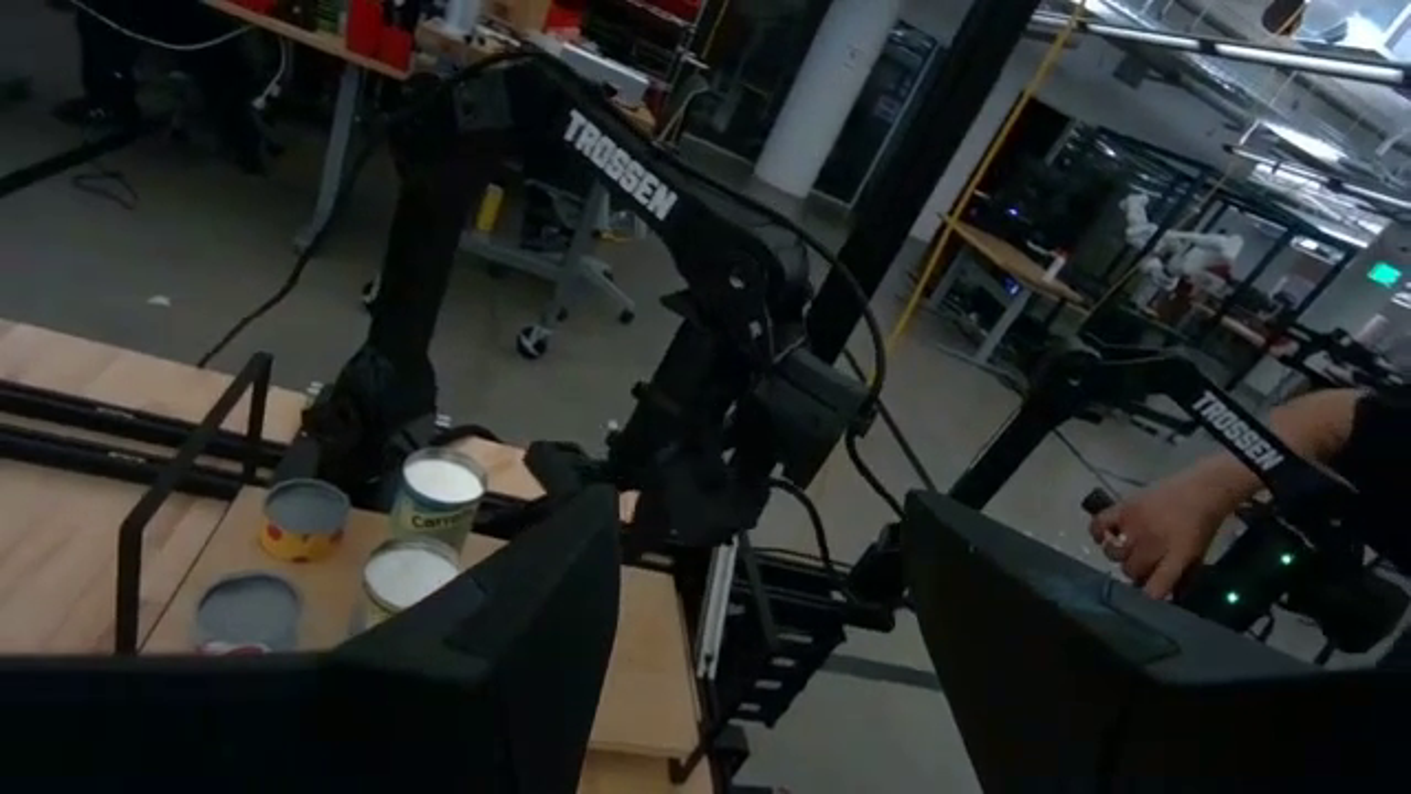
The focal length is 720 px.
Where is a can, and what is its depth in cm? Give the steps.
Location: (444, 477)
Opposite edges: (399, 487), (474, 507)
Size in pixels = sqrt((474 - 399)**2 + (507 - 487)**2) = 78 px
True size ~ 5.9 cm
Distance from the camera = focal length * true size / size in pixels = 720 * 5.9 / 78 = 54.5 cm
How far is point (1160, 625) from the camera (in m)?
0.07
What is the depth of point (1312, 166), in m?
4.39
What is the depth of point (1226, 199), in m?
4.56
